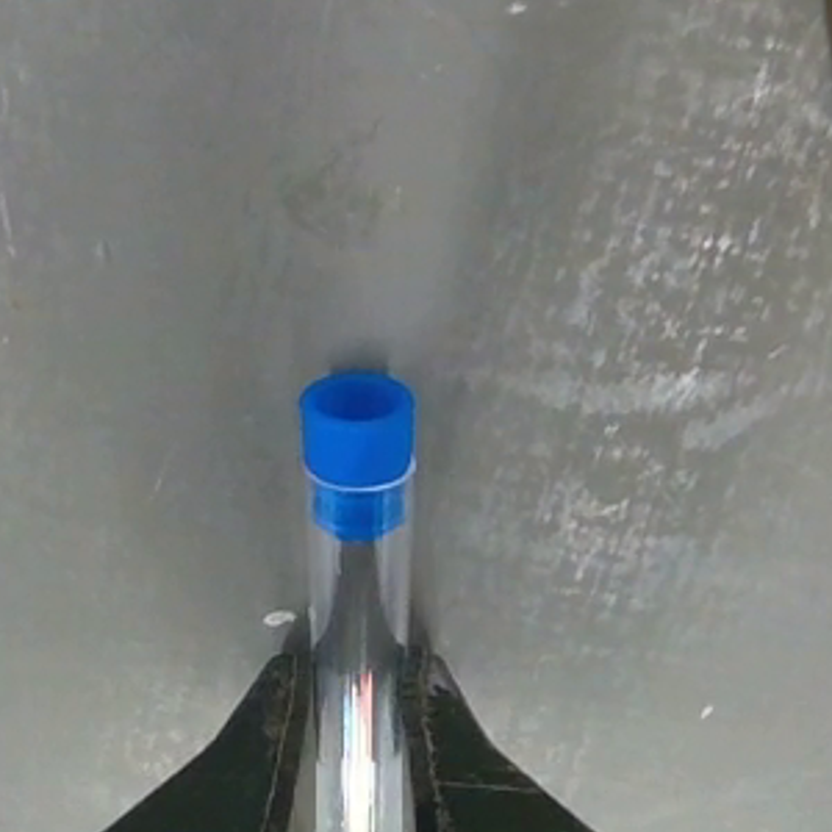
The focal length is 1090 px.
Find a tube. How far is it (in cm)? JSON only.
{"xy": [359, 414], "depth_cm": 12.1}
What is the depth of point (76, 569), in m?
0.140
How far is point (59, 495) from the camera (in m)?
0.134
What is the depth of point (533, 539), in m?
0.139
